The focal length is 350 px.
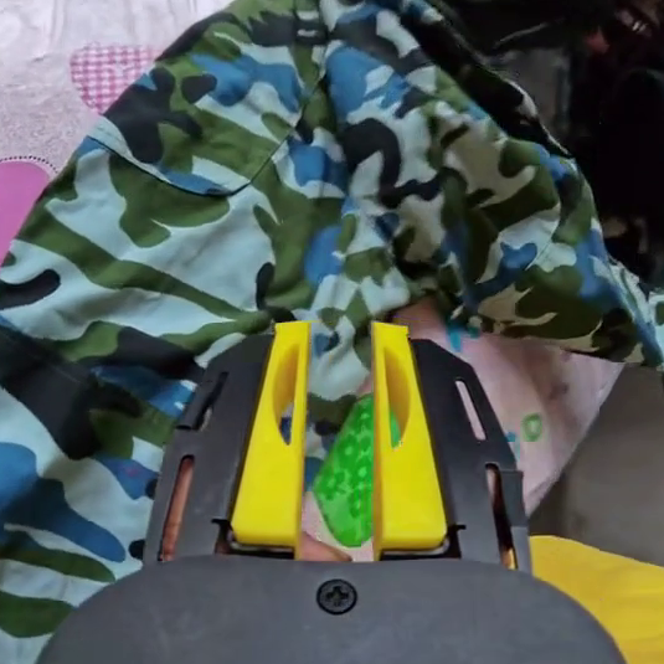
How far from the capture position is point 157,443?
178 millimetres

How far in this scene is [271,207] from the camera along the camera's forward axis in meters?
0.218

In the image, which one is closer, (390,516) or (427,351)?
(390,516)

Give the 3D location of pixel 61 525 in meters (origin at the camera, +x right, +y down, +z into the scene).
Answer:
(-0.151, 0.108, 0.141)

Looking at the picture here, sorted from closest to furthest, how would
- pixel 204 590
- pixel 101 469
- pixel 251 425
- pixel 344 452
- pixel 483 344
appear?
1. pixel 204 590
2. pixel 251 425
3. pixel 101 469
4. pixel 344 452
5. pixel 483 344

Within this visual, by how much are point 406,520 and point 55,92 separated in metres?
0.307

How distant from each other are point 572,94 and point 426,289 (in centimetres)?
54.0

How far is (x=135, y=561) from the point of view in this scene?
0.536 ft

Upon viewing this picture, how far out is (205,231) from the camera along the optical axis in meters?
0.194

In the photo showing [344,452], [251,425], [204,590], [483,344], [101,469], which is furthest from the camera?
[483,344]

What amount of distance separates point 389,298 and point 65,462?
0.817 feet

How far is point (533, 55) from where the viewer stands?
1.371 ft

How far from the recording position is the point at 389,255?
0.285 m

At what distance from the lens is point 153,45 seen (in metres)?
0.196

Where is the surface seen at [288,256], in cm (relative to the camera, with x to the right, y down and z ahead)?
(-2.9, -5.0, 22.5)

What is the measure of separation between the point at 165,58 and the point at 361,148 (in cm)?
15.9

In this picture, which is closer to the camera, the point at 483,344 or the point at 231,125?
the point at 231,125

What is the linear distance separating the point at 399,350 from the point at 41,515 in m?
0.203

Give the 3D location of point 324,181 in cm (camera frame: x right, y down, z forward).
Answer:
(-0.5, -11.2, 24.7)

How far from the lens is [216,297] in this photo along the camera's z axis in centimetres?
19.8

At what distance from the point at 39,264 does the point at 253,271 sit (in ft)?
0.416

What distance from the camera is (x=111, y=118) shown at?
0.163 meters

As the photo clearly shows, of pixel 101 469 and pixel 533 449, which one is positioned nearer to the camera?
pixel 101 469
